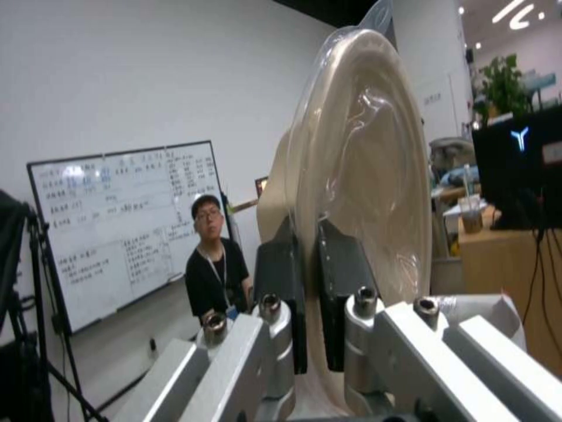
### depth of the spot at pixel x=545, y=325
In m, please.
Looks like 1.139 m.

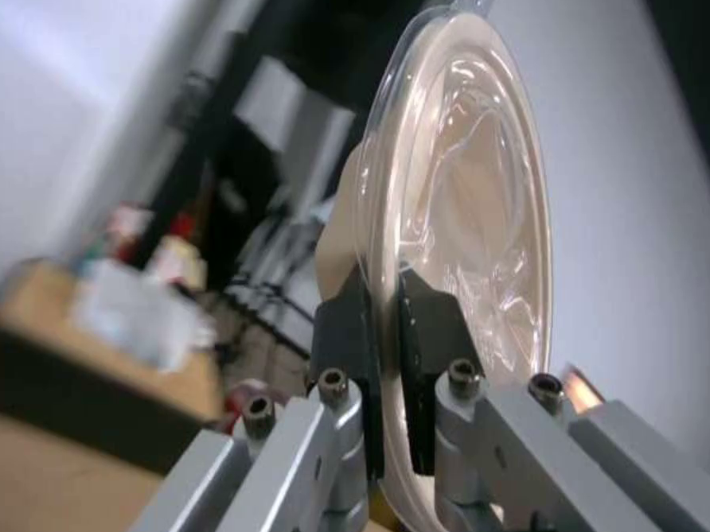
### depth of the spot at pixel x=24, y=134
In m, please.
Looks like 0.354 m.

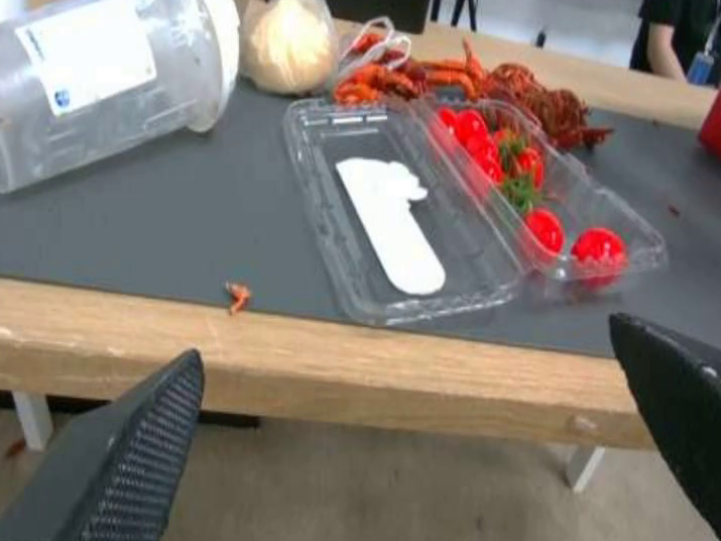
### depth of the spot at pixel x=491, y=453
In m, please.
Looks like 1.208 m.

